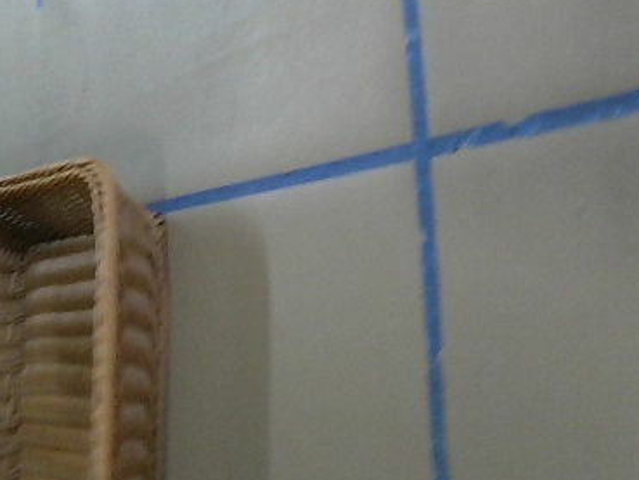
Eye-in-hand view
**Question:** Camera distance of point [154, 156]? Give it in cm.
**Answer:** 57.2 cm

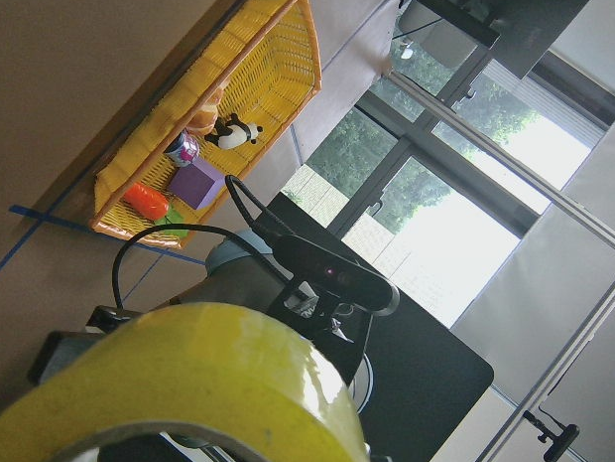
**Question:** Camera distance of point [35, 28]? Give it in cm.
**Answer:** 39.2 cm

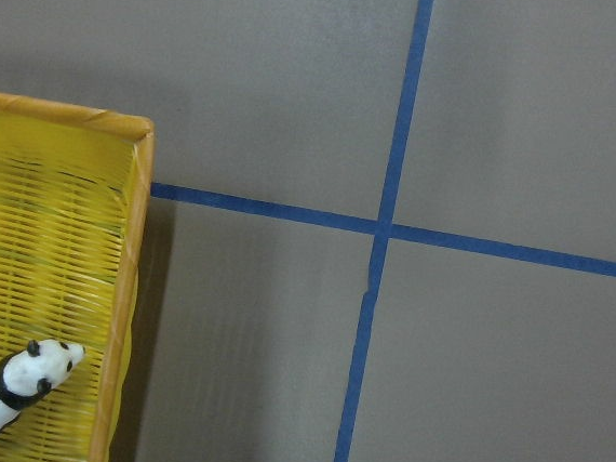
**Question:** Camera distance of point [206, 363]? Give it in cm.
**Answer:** 35.2 cm

